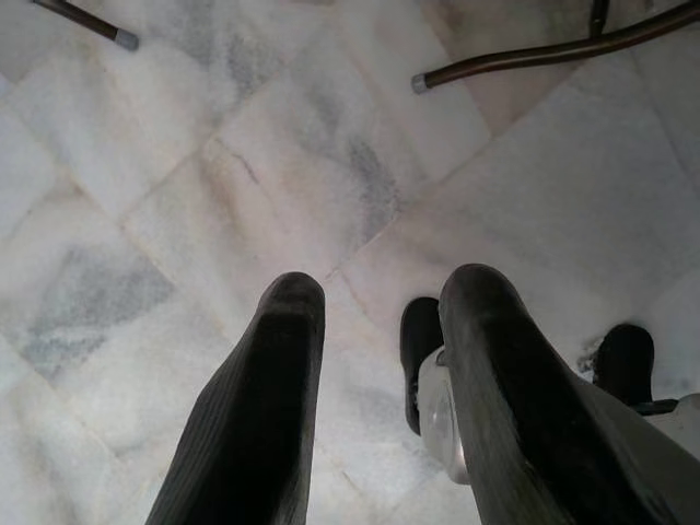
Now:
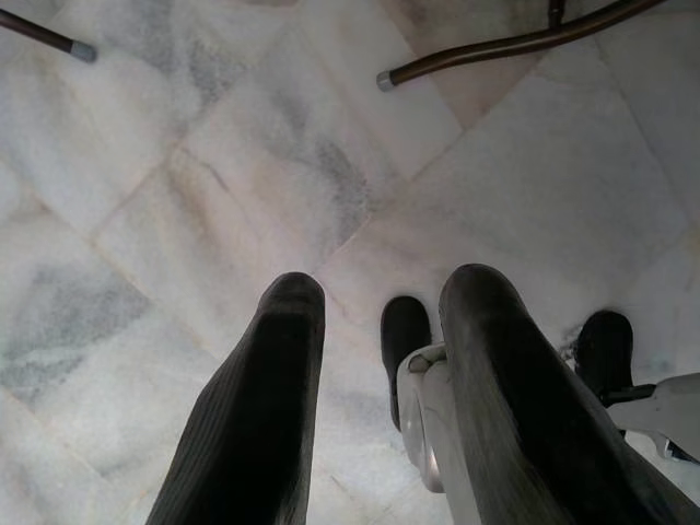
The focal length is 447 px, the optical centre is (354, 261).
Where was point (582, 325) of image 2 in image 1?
[603, 337]
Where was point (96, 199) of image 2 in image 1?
[129, 184]
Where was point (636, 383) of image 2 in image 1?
[655, 398]
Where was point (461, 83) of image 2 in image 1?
[494, 90]
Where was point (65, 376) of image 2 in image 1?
[86, 355]
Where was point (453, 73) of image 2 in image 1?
[487, 80]
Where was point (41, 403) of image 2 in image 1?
[61, 379]
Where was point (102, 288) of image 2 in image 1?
[128, 271]
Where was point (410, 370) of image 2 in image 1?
[438, 363]
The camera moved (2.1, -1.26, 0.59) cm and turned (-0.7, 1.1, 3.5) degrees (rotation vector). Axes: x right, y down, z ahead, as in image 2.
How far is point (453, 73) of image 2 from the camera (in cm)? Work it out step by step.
In image 1: (487, 80)
Lens distortion: small
Without the rotation = (487, 80) rotated by (0.7, -1.1, -3.5) degrees = (467, 67)
Disparity in x = 467 − 453 = 14 px
Pixels from centre = 467 − 354 = 113 px
Depth = (focal length × move right − pixels from centre × move ahead) / disparity = (447 × 2.1 − 113 × 0.59) / 14 = (938.7 − 66.67) / 14 = 872.03 / 14 = 62.3 cm
